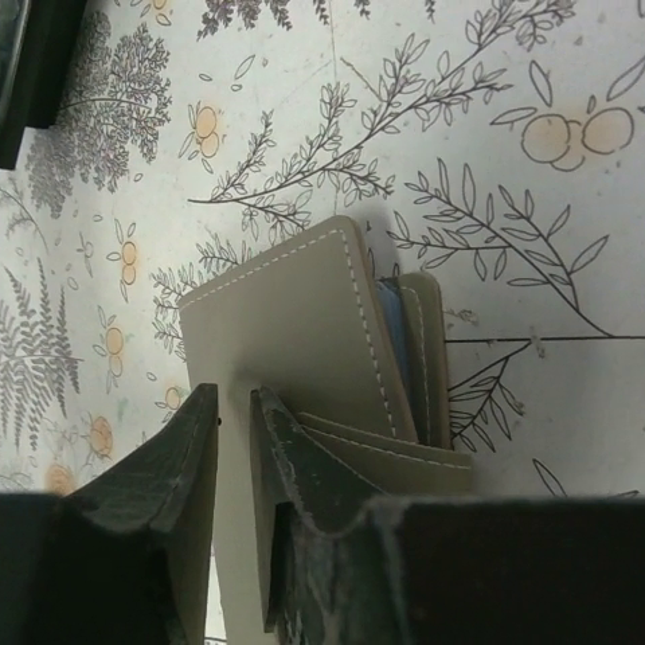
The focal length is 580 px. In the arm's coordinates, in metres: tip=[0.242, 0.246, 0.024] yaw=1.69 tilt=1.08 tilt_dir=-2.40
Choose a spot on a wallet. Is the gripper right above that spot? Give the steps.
Wallet: pixel (321, 335)
Where the gripper would land: (291, 390)
Gap right in the image: about 0.021 m
Gap up in the image: about 0.018 m
Image right, in the arm's axes = (cos(yaw), sin(yaw)) = (cos(1.69), sin(1.69)) = (-0.119, 0.993)
Image up, in the arm's axes = (-sin(yaw), cos(yaw)) = (-0.993, -0.119)
Move = gap right * image right + gap up * image up = 0.021 * (-0.119, 0.993) + 0.018 * (-0.993, -0.119) = (-0.020, 0.019) m
New position = tip + move = (0.242, 0.246) + (-0.020, 0.019) = (0.222, 0.265) m
Length of the move = sqrt((-0.020)^2 + 0.019^2) = 0.028 m
Lined up (within 0.02 m)? 0.028 >= 0.02, so no
